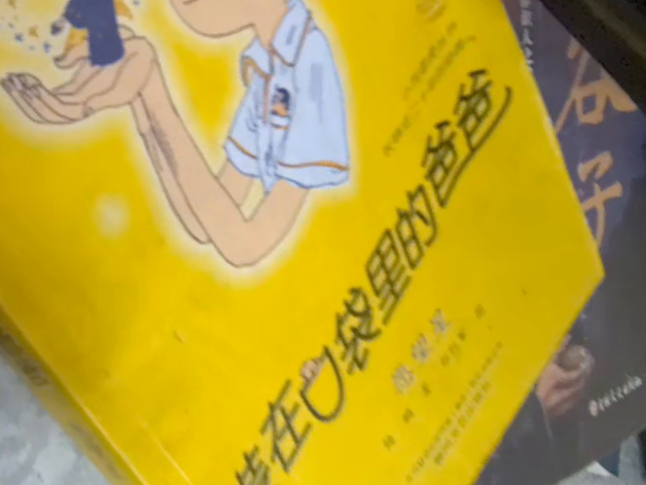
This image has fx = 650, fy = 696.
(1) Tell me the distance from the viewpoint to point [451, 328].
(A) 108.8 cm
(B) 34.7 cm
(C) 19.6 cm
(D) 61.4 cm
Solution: C
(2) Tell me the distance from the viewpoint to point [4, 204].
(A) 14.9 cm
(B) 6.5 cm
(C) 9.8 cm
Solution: C
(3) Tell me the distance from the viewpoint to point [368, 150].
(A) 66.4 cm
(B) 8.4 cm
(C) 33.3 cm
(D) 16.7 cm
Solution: D
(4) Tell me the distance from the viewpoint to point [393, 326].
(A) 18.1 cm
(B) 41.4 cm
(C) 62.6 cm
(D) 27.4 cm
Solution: A
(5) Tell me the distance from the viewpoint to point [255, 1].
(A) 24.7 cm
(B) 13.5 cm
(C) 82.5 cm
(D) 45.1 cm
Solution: B
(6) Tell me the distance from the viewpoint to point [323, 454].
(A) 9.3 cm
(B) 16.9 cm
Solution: B
